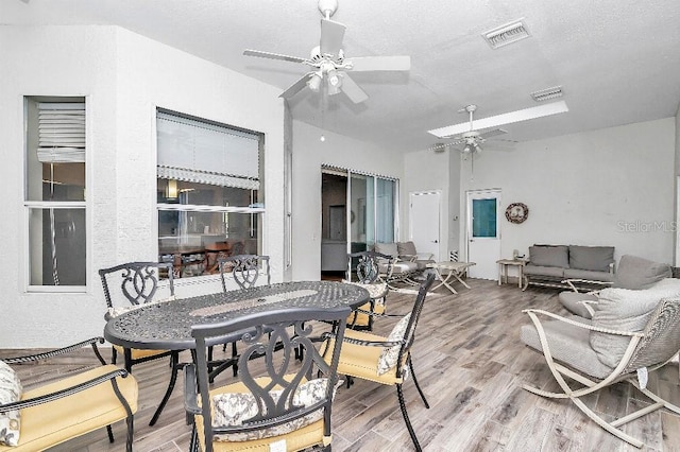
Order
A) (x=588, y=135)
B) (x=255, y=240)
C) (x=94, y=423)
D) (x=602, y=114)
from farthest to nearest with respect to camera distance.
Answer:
(x=588, y=135)
(x=602, y=114)
(x=255, y=240)
(x=94, y=423)

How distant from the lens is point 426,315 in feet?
15.4

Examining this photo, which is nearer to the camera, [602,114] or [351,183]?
[602,114]

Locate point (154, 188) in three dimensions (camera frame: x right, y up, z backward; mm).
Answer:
(-1944, 395, -3451)

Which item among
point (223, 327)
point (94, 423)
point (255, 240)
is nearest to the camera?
point (223, 327)

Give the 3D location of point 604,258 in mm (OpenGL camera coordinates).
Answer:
(4866, -597, -6066)

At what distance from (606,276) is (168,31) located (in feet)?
23.4

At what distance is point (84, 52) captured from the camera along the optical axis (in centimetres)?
320

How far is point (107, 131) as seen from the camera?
3.20 metres

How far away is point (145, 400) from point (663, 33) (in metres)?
5.48

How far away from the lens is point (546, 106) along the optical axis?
507 centimetres

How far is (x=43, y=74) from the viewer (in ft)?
10.5

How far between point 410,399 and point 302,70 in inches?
144

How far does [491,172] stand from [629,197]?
256 cm

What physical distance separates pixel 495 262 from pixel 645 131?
11.8 feet

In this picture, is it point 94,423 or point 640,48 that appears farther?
point 640,48

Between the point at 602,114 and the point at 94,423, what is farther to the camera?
the point at 602,114

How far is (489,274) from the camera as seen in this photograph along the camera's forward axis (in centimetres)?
775

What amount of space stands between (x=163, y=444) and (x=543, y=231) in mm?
7542

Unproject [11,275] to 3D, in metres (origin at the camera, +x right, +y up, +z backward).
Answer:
(-3.17, -0.48, -3.17)

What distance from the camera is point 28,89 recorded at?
3.18 meters

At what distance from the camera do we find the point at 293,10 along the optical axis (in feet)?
9.25

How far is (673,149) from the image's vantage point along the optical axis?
564 centimetres
